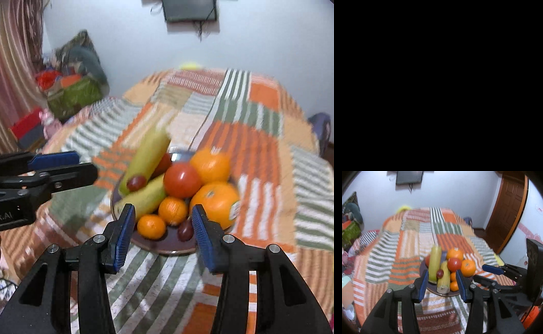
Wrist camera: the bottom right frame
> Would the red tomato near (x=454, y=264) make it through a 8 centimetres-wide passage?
Yes
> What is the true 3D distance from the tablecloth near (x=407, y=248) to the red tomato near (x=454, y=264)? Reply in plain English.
~21.7 centimetres
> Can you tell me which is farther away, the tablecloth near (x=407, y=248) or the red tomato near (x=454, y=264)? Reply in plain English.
The more distant is the tablecloth.
